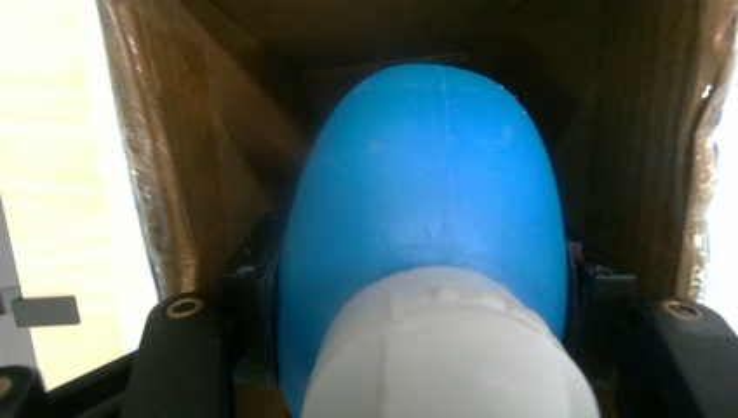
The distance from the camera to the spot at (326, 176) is 0.073 metres.
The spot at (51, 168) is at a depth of 0.247 metres.
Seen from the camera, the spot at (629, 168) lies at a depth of 0.085 metres.
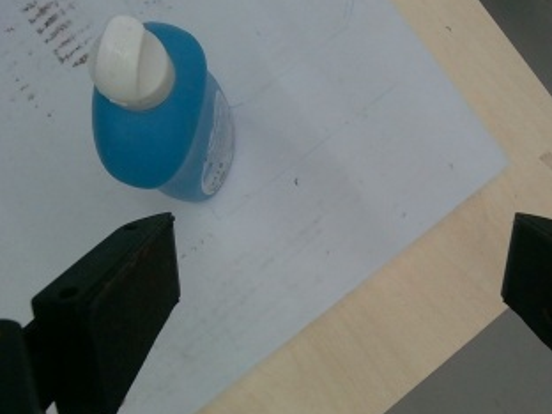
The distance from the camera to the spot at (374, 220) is 0.351 metres.
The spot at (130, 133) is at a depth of 0.188 metres.
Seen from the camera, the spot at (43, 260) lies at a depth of 0.350 metres.
